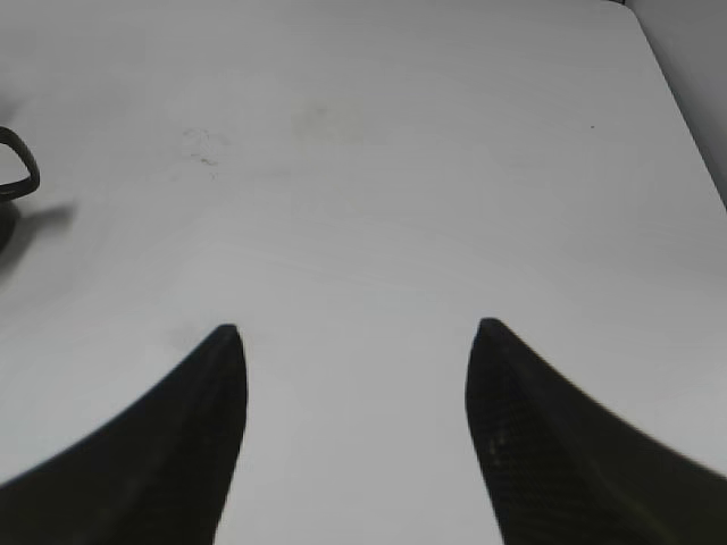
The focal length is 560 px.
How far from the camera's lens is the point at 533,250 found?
15.61 inches

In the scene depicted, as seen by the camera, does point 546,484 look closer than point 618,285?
Yes

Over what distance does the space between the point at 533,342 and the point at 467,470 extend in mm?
93

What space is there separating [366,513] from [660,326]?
8.67 inches

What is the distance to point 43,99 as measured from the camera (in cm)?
48.6

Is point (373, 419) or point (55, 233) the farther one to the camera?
point (55, 233)

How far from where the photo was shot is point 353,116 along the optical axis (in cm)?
48.1

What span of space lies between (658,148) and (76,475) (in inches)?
19.48

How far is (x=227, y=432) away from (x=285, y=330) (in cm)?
25.1

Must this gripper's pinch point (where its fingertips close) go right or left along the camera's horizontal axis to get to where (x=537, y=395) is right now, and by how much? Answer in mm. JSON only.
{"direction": "right", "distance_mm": 28}

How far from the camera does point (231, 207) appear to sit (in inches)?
16.33

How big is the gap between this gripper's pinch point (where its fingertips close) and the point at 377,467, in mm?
205

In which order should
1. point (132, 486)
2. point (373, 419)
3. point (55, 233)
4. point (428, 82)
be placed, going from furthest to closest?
point (428, 82), point (55, 233), point (373, 419), point (132, 486)

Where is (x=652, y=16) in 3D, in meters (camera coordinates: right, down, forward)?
(0.293, -0.241, 0.574)

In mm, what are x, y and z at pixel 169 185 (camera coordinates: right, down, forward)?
(-149, -50, 426)

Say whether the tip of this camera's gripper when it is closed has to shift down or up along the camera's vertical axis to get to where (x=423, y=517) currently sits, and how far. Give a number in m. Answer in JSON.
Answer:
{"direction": "down", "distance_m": 0.112}

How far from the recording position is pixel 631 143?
466 millimetres

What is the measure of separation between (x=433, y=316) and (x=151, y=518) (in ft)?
0.997

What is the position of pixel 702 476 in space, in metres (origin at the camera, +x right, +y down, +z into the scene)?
(0.041, 0.027, 0.068)

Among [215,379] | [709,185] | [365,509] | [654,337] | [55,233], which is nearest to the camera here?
[215,379]

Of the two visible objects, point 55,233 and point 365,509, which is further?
point 55,233

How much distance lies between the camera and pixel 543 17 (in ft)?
1.915

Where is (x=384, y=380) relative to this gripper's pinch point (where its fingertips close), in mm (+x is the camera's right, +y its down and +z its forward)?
(12, 52, 214)

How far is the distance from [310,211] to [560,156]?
209 millimetres

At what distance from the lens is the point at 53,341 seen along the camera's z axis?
13.61 inches

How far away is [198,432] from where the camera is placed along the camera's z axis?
87 mm

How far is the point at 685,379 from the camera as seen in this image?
340mm
